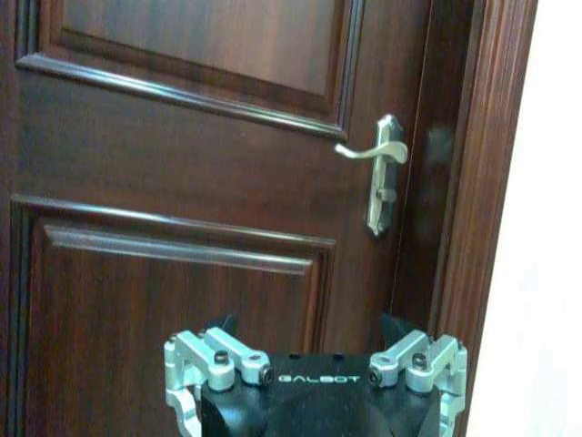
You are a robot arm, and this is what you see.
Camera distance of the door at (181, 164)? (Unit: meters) 0.416
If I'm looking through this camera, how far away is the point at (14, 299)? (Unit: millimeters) 392
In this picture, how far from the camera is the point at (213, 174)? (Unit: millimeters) 427
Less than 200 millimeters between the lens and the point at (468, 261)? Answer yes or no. no
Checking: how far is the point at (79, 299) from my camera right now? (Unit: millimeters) 409
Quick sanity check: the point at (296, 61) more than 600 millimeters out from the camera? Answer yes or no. no
